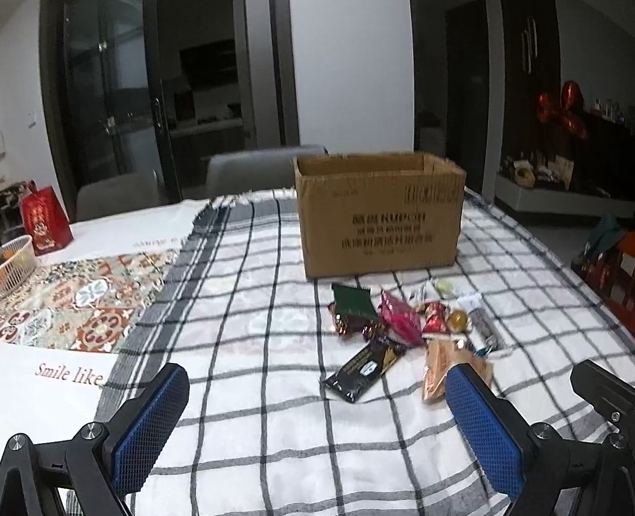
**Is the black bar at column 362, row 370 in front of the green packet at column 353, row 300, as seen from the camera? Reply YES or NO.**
YES

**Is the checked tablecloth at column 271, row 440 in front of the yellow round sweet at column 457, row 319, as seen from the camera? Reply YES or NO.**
YES

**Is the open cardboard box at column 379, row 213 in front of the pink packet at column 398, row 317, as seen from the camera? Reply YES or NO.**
NO

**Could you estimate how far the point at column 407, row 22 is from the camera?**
It's roughly 117.6cm from the lens.

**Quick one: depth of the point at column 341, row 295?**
37.3cm, roughly.

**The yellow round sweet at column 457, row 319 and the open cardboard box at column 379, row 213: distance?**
It's about 16.8cm.

